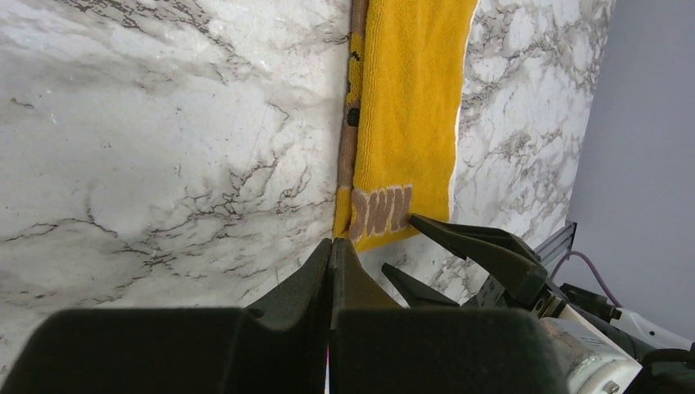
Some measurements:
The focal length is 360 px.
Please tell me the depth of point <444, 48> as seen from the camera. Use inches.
About 11.1 inches.
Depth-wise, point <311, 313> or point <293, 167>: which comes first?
Looks like point <311, 313>.
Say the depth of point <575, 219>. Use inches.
Looks like 30.4 inches.
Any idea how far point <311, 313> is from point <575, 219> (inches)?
About 33.8 inches, straight-line.
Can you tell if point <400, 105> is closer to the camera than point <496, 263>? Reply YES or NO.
NO
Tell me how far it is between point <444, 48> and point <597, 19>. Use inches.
About 18.4 inches apart.
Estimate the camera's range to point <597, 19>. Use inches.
Around 22.4 inches.
